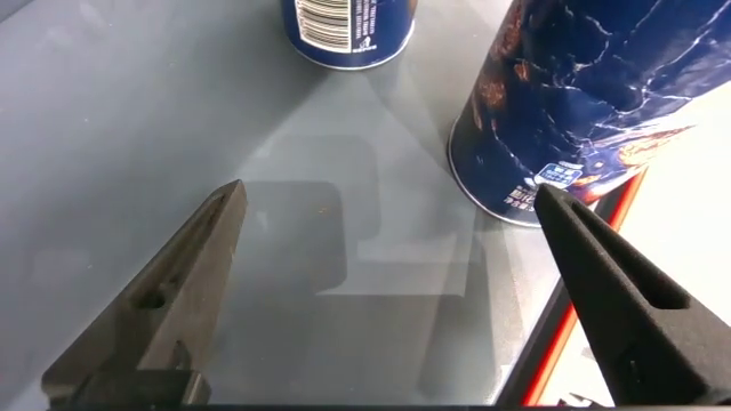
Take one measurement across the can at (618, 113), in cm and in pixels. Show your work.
Actual span: about 7.5 cm
Edge pixels: (462, 113), (707, 113)
Span in the image = 707 - 462 = 245 px
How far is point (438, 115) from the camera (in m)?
0.18
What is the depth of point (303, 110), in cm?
18.1
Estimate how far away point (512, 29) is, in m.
0.10
